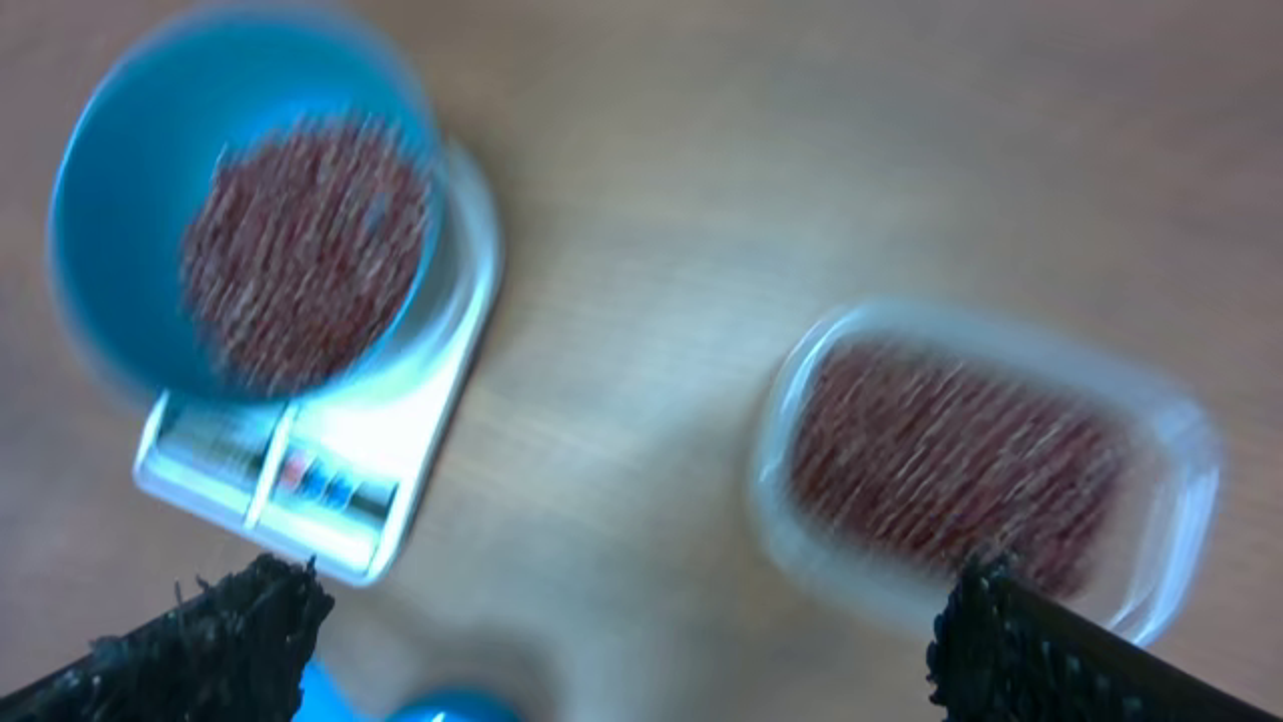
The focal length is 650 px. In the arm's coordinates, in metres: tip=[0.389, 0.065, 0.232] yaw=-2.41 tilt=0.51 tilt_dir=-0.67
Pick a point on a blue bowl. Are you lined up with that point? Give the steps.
Blue bowl: pixel (247, 69)
Spot straight below the gripper: (680, 460)
Offset right in the picture ≈ -0.189 m
Offset up in the picture ≈ 0.175 m
Picture right, in the arm's axes = (cos(yaw), sin(yaw)) = (cos(-2.41), sin(-2.41)) = (-0.744, -0.668)
Picture up, in the arm's axes = (-sin(yaw), cos(yaw)) = (0.668, -0.744)
Move = offset right · picture right + offset up · picture up = -0.189 · (-0.744, -0.668) + 0.175 · (0.668, -0.744) = (0.258, -0.004) m
Goal = tip + move = (0.389, 0.065) + (0.258, -0.004) = (0.647, 0.061) m
Distance to move = √(0.258² + (-0.004)²) = 0.258 m
Lined up (within 0.02 m)? 0.258 ≥ 0.02, so no
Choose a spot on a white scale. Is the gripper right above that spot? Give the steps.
White scale: pixel (301, 472)
Spot straight below the gripper: (680, 460)
Offset right in the picture ≈ -0.195 m
Offset up in the picture ≈ -0.008 m
Picture right, in the arm's axes = (cos(yaw), sin(yaw)) = (cos(-2.41), sin(-2.41)) = (-0.744, -0.668)
Picture up, in the arm's axes = (-sin(yaw), cos(yaw)) = (0.668, -0.744)
Move = offset right · picture right + offset up · picture up = -0.195 · (-0.744, -0.668) + (-0.008) · (0.668, -0.744) = (0.140, 0.136) m
Goal = tip + move = (0.389, 0.065) + (0.140, 0.136) = (0.529, 0.201) m
Distance to move = √(0.140² + 0.136²) = 0.195 m
Lined up (within 0.02 m)? 0.195 ≥ 0.02, so no
